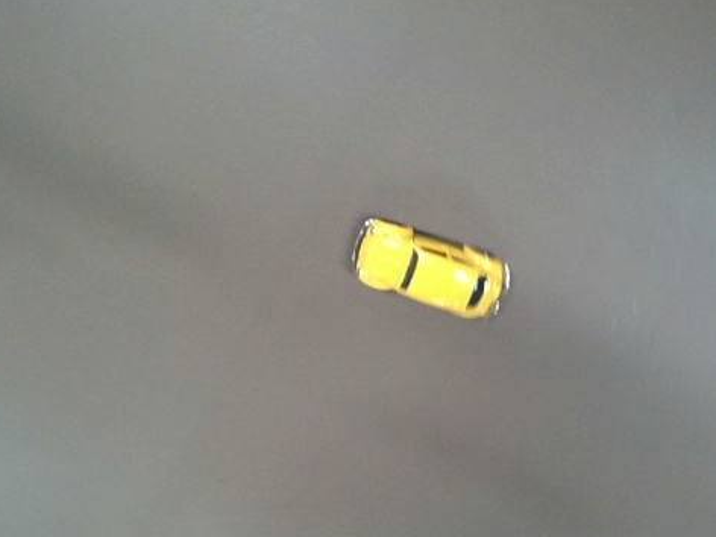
Q: Not the length, the width: how wide is the yellow car, in inches?
A: approximately 1.8 inches
Q: What's the real length of the yellow car, longest dimension, in inches?
A: approximately 4.5 inches
Q: What's the distance to the yellow car from the camera position, in inches?
A: approximately 15.9 inches
